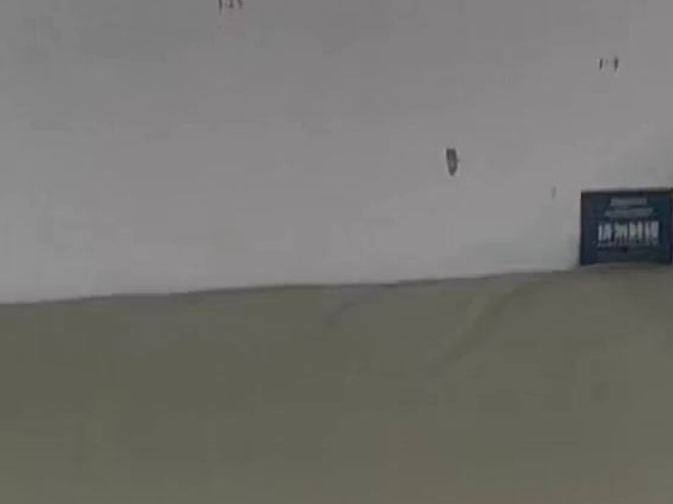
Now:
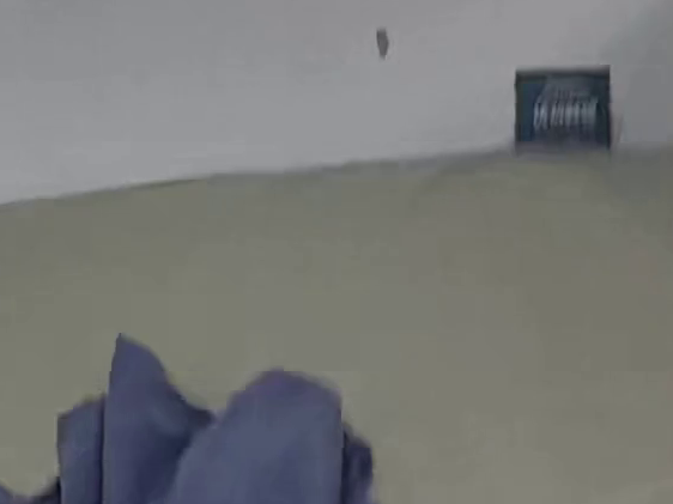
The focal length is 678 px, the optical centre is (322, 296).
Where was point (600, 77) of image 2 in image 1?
[664, 196]
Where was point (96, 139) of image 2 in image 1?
[168, 241]
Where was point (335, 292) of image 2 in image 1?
[401, 425]
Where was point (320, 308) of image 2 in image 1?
[385, 441]
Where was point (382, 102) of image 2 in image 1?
[449, 218]
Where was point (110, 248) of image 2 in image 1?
[181, 359]
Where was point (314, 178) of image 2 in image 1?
[381, 295]
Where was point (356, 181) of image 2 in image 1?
[422, 301]
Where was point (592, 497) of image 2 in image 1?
out of view
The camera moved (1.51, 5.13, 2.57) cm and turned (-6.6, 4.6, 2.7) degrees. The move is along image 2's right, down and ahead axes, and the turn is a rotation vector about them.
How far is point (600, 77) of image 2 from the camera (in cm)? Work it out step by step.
In image 1: (664, 196)
Lens distortion: too large to triangulate
Depth by eye: about 104.5 cm
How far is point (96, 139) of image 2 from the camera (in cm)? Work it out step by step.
In image 1: (168, 241)
Lens distortion: too large to triangulate
Depth by eye: about 105.7 cm
